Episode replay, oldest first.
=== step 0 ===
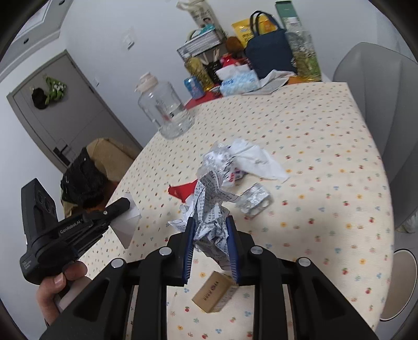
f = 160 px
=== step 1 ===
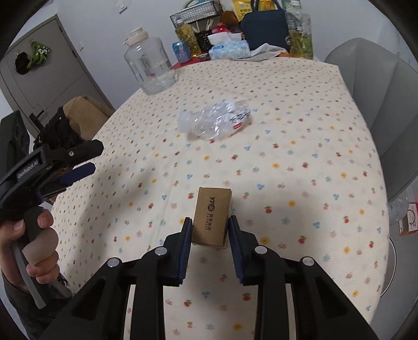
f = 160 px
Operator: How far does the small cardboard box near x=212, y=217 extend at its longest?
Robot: 1.7 inches
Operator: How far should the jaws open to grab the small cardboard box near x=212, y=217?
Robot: 1.0 inches
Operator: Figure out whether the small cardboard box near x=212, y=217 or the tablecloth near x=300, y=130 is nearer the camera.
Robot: the small cardboard box
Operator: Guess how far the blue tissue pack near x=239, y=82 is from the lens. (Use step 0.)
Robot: 18.4 inches
